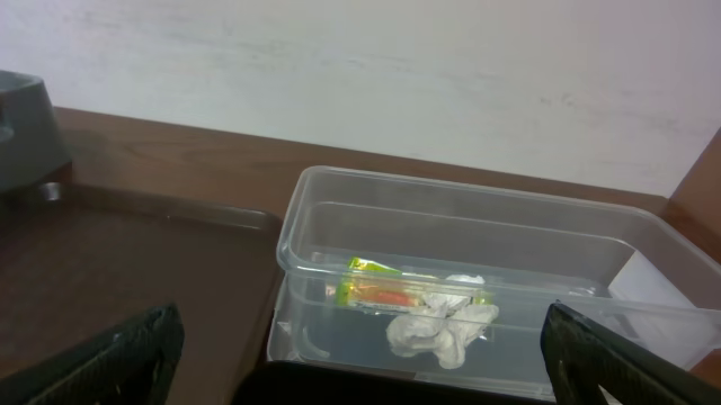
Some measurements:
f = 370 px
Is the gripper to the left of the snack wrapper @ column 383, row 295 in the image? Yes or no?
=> yes
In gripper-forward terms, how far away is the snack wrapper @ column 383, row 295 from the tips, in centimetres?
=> 11.9 cm
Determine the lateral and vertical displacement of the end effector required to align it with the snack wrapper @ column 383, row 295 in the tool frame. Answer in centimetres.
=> 1.6 cm to the right; 8.3 cm down
